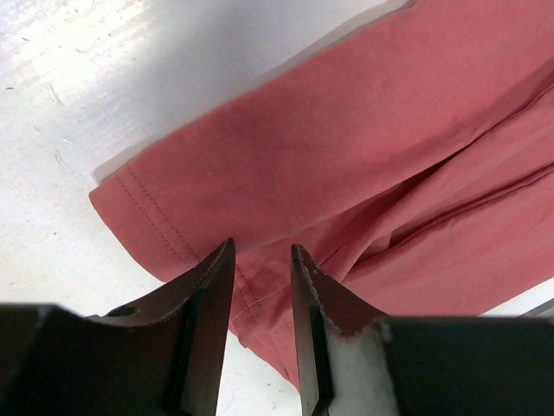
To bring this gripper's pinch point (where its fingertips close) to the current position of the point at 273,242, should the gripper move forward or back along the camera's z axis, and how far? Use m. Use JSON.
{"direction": "forward", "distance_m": 0.019}

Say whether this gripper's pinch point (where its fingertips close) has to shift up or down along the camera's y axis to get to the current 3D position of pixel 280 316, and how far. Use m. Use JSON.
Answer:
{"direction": "down", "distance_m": 0.044}

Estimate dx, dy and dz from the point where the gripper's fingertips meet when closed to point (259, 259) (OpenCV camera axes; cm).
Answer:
(-0.3, 0.8, 2.9)

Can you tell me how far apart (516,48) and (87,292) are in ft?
0.826

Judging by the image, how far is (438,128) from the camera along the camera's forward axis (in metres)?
0.167

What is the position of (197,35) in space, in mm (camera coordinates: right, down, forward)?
(-31, -69, 133)

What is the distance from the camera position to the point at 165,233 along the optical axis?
0.486 ft

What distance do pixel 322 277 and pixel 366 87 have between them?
9.3cm

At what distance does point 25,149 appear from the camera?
14.1cm

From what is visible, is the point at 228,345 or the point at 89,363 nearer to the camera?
the point at 89,363

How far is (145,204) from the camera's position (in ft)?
0.472

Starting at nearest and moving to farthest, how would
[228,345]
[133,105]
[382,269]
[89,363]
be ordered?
1. [89,363]
2. [133,105]
3. [382,269]
4. [228,345]

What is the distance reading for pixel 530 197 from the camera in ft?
0.699

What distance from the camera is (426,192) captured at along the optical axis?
0.568 feet

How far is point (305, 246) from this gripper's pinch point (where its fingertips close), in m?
0.040

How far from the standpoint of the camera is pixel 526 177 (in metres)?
0.210

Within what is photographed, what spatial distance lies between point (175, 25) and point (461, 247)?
20.5 centimetres

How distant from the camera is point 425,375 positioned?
3.0 cm

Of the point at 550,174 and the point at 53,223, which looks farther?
the point at 550,174

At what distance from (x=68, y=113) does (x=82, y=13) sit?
0.125ft

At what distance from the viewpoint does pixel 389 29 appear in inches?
5.63

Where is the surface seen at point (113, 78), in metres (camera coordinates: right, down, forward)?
(-0.065, -0.053, 0.134)

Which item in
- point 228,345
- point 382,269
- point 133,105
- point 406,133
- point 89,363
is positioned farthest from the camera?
point 228,345

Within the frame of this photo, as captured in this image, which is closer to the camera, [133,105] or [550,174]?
[133,105]

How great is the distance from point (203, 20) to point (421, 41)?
9.4cm

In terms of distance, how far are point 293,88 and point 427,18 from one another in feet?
0.211

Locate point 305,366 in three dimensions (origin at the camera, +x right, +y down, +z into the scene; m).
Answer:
(0.008, 0.042, 0.090)
